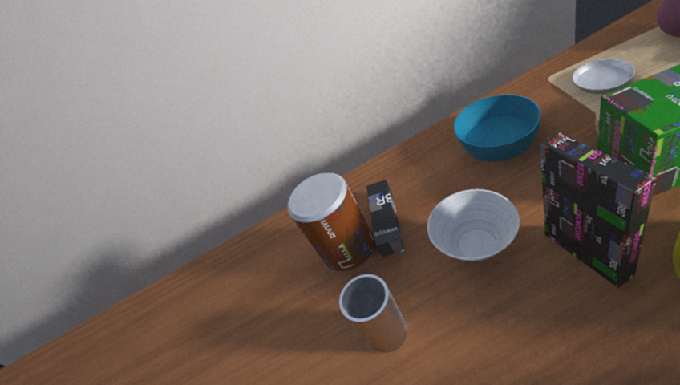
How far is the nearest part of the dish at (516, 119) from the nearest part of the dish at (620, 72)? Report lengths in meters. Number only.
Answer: 0.079
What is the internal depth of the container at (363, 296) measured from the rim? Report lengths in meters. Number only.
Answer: 0.070
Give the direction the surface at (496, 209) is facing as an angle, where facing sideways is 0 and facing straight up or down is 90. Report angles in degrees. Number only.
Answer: 32
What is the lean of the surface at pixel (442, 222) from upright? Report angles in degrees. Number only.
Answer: 32
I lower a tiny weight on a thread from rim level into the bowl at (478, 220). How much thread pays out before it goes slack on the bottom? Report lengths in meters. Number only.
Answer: 0.040
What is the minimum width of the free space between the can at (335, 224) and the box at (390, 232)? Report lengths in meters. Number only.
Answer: 0.004
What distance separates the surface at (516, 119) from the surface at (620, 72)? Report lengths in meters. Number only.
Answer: 0.150
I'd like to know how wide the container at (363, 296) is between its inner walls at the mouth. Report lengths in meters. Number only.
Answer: 0.043
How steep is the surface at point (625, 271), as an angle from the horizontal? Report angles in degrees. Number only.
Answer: 90
